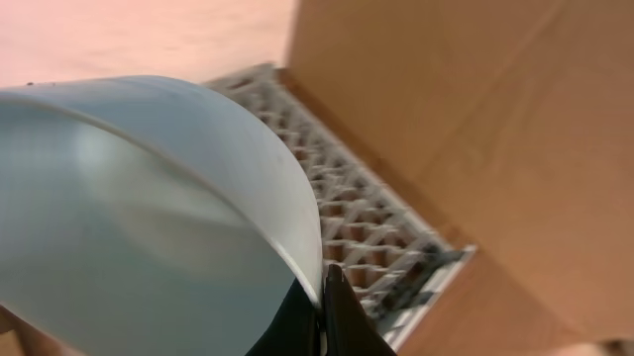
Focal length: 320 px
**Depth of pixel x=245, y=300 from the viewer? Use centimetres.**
14.5 centimetres

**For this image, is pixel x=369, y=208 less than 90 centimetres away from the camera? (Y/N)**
Y

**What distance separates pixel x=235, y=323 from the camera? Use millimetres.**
141 millimetres

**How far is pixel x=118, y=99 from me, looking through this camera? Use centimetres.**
7.5 centimetres

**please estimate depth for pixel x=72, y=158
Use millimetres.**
127 millimetres

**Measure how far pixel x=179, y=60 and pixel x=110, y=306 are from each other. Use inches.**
20.4 inches

